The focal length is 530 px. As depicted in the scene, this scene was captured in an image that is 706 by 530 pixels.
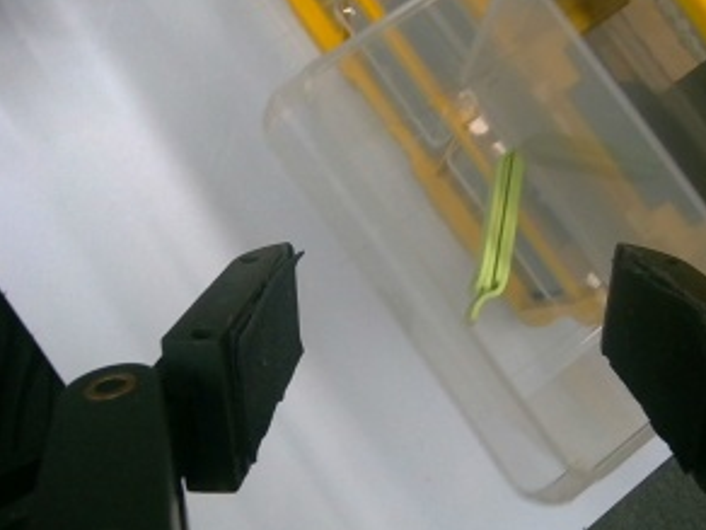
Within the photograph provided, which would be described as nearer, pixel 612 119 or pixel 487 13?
pixel 612 119

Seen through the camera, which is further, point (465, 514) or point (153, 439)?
point (465, 514)

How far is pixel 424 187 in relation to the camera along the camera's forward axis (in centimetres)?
40.9

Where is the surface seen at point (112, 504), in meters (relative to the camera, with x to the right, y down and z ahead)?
(-0.023, 0.023, 0.053)

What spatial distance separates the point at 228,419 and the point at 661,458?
44.3 centimetres

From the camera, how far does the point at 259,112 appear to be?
0.431 m

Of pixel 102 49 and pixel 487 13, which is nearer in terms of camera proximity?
pixel 487 13

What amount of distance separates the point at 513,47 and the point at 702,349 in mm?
118

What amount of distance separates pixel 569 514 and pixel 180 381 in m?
0.416

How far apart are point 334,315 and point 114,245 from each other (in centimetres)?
17.3

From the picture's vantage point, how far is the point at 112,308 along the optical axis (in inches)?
16.17

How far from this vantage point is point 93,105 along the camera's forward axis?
1.410 ft

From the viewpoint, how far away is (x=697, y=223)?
0.130 meters

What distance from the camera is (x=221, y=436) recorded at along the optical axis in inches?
2.98

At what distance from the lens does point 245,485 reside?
15.60 inches

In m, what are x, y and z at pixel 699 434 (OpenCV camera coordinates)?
(0.051, 0.025, 0.071)

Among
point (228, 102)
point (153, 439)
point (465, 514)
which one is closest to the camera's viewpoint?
point (153, 439)

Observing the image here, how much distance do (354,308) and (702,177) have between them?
0.847 feet

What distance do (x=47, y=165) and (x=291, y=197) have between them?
0.183 metres

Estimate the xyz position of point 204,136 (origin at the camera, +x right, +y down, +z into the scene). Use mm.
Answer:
(-115, -101, 428)

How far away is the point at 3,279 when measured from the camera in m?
0.411

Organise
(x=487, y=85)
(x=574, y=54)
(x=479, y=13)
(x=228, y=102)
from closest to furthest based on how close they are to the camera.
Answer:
(x=574, y=54) → (x=479, y=13) → (x=487, y=85) → (x=228, y=102)

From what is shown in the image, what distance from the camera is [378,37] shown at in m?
0.130
